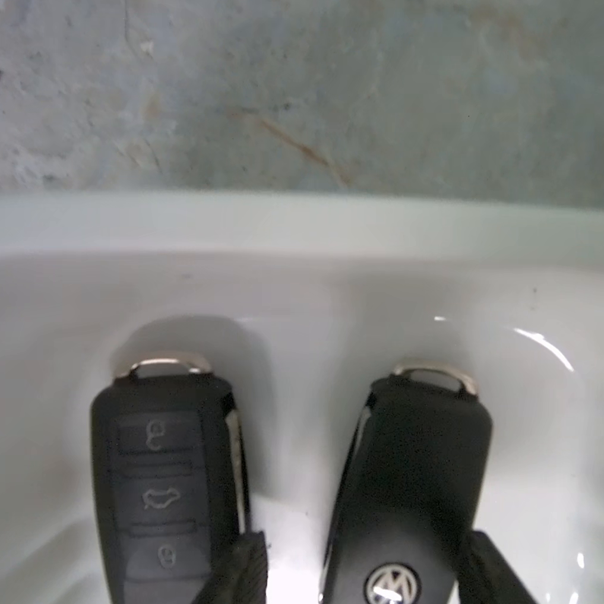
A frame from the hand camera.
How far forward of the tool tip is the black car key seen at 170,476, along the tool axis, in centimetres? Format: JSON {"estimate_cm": 0.7}
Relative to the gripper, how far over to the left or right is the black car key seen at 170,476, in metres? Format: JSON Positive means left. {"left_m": 0.045}
